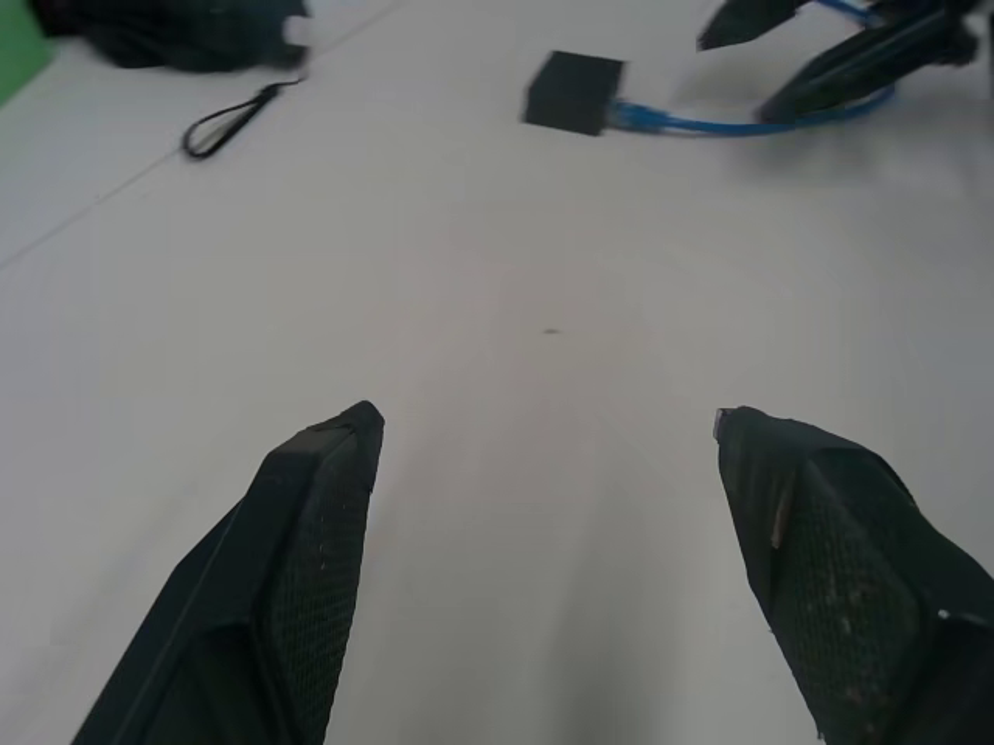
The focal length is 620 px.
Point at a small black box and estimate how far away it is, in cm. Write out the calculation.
Position in the image: (575, 89)
Edges: (532, 83), (613, 100)
Apparent span = sqrt((613 - 532)^2 + (100 - 83)^2) = 83 px
Actual span ≈ 4.5 cm
Depth = focal length * actual span / apparent span = 620 * 4.5 / 83 = 33.6 cm
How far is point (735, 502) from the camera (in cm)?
9.3
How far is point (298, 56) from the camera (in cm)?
38.2
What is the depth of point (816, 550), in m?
0.070
